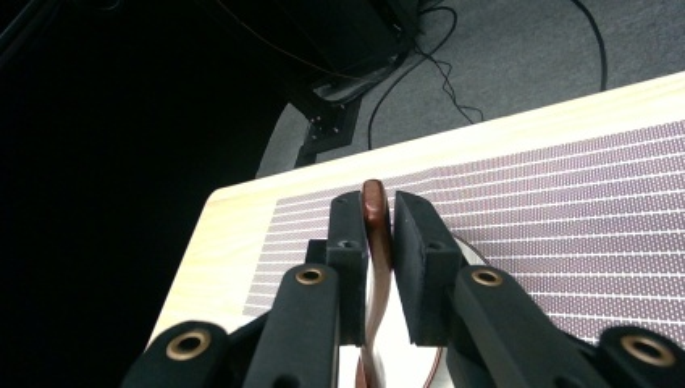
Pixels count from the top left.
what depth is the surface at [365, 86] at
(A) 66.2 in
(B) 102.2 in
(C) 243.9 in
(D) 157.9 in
A
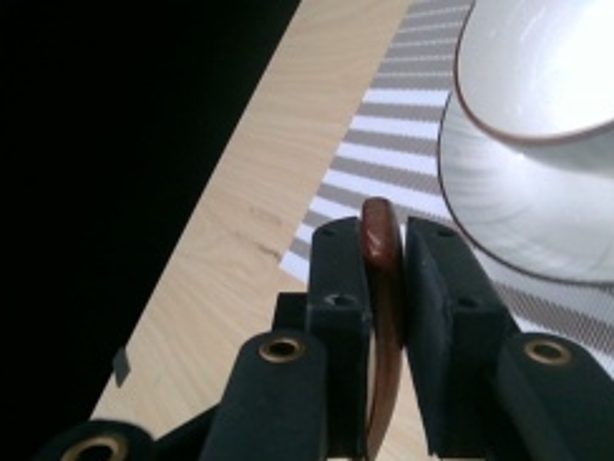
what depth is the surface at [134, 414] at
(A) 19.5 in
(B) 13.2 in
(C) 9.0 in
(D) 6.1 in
A
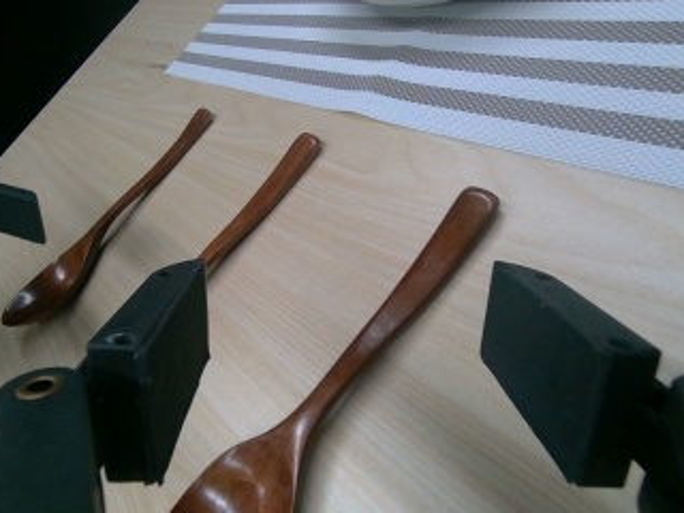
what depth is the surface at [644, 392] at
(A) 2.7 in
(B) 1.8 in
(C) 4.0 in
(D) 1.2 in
A
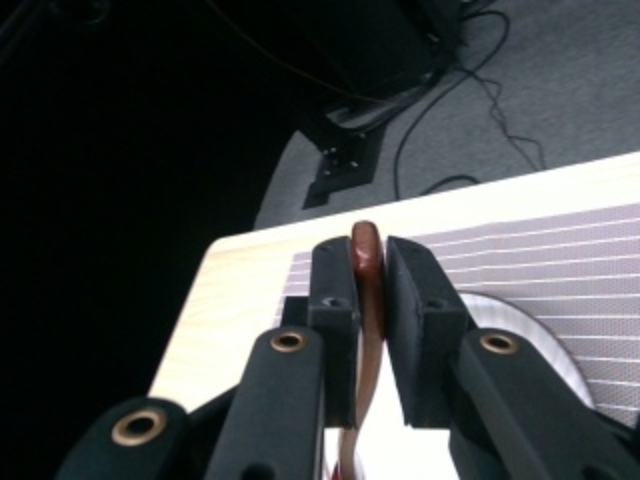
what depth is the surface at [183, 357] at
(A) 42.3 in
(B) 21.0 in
B
